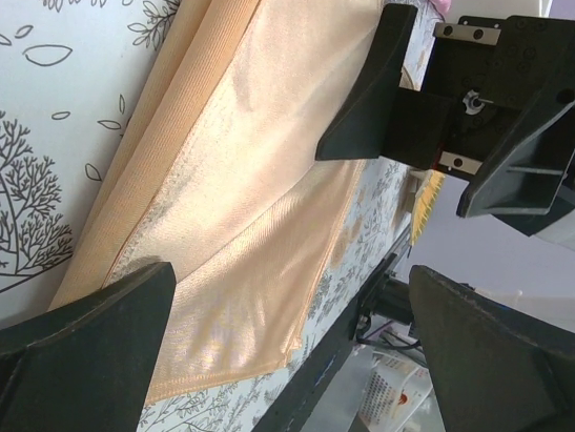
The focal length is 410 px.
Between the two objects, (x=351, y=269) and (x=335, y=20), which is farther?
(x=351, y=269)

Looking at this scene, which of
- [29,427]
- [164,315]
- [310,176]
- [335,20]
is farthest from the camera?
[310,176]

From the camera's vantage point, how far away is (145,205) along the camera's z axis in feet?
0.408

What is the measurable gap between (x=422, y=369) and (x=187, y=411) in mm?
982

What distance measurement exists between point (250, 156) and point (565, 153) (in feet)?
0.557

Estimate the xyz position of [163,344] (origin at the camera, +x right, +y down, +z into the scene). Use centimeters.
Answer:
(-5.0, 5.2, 16.5)

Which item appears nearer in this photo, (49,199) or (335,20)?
(49,199)

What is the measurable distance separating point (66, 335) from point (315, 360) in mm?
378

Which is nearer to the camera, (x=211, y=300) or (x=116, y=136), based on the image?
(x=116, y=136)

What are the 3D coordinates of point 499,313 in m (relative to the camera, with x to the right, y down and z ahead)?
(0.049, 0.023, 0.094)

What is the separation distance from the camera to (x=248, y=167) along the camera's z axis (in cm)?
18.1

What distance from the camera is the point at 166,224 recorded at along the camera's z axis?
0.470ft

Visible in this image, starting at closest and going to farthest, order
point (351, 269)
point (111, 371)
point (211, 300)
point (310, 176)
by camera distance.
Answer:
1. point (111, 371)
2. point (211, 300)
3. point (310, 176)
4. point (351, 269)

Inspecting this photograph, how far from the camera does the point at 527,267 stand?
0.790m

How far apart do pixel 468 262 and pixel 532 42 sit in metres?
0.691

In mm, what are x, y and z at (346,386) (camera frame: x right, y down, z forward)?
(103, 297, 709)

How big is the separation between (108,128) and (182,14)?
0.135 ft

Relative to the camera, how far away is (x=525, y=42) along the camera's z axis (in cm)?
23.1

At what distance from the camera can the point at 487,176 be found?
0.629ft

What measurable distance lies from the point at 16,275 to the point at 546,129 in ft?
0.812

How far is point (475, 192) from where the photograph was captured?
0.188m

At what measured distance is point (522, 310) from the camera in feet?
1.661

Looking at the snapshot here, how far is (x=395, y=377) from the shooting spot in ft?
3.424
